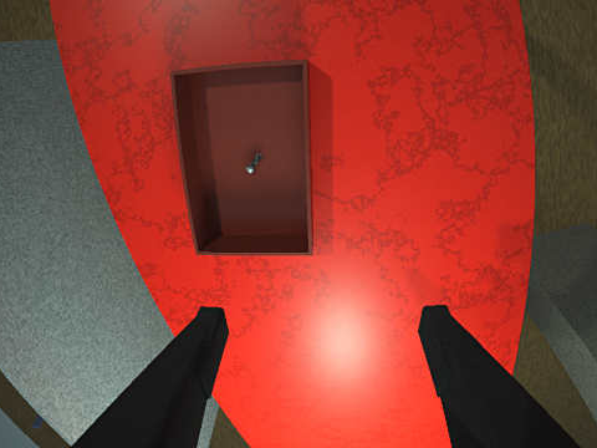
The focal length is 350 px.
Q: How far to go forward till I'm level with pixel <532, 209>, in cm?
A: 26
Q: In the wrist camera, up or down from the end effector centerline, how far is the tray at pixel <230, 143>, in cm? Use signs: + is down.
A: -1
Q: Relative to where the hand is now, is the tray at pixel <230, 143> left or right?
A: left
